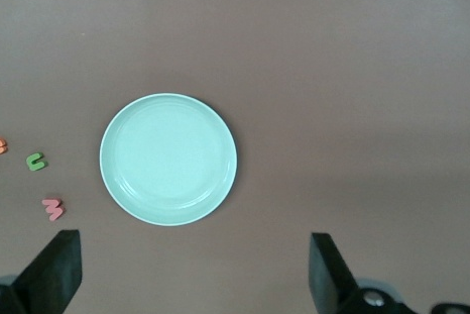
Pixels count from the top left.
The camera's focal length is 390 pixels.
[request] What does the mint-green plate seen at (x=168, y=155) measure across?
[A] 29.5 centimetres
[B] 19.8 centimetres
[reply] [B] 19.8 centimetres
